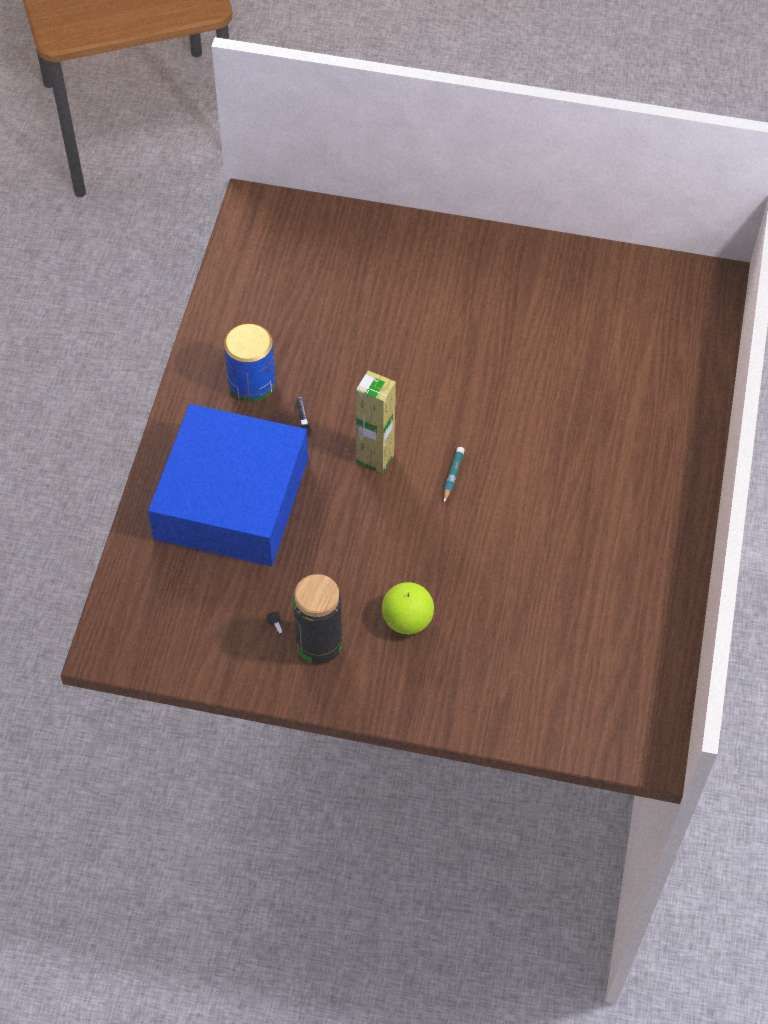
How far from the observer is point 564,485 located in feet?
8.816

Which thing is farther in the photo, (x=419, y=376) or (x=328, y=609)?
(x=419, y=376)

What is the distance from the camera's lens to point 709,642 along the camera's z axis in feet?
7.985

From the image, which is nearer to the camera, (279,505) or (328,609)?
(328,609)

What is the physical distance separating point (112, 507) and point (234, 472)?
1.204 meters

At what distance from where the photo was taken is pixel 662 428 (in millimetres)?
2745

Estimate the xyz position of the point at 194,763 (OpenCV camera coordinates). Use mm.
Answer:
(-370, 491, 3434)

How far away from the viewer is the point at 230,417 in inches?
104.35

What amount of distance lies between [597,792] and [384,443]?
3.578 ft

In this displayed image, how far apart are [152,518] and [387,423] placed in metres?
0.373

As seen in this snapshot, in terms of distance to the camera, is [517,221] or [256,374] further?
[517,221]

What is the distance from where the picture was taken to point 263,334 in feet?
8.853

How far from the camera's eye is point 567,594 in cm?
258.5

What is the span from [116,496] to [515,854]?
114.8 centimetres

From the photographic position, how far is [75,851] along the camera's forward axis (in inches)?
131.32

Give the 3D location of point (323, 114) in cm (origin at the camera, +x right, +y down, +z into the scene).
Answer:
(-9.8, -64.2, 284.1)

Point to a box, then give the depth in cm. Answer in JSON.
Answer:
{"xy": [375, 421], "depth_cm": 258.7}

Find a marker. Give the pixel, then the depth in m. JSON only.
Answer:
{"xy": [453, 472], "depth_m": 2.684}

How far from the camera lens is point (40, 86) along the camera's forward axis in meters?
4.407
